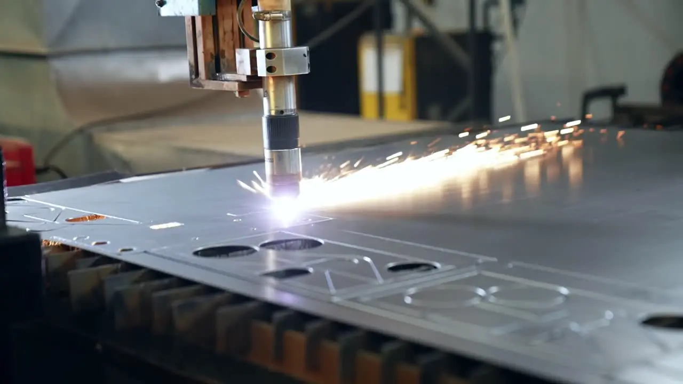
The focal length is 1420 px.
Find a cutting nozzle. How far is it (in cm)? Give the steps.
Pixel: (282, 155)
Edge pixels: (280, 116), (283, 197)
Apparent span = √((283 − 280)² + (197 − 116)²) = 81 px
True span ≈ 12.8 cm
Distance from the camera = focal length × true span ÷ apparent span = 1420 × 12.8 ÷ 81 = 224.4 cm
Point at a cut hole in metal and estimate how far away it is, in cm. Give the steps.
Pixel: (224, 252)
Edge pixels: (192, 253), (255, 250)
Apparent span = √((255 − 192)² + (253 − 250)²) = 63 px
True span ≈ 9.1 cm
Distance from the camera = focal length × true span ÷ apparent span = 1420 × 9.1 ÷ 63 = 205.1 cm
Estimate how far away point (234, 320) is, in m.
1.77
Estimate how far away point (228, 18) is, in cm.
221.9
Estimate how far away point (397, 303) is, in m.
1.77
